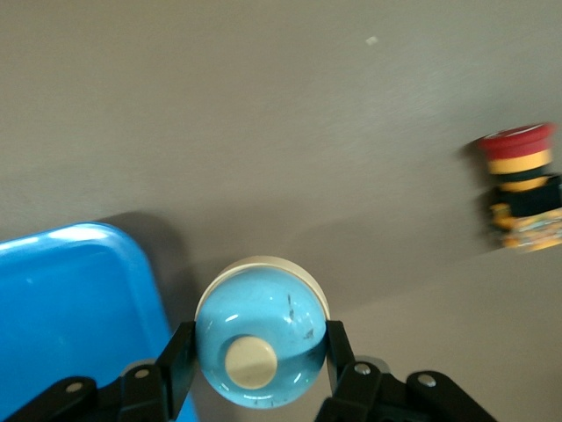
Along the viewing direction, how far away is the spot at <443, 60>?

Approximately 22.8 cm

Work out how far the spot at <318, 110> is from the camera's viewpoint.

Approximately 23.0 cm

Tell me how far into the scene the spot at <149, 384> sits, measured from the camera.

Approximately 10.6 cm

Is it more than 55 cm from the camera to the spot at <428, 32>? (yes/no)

No

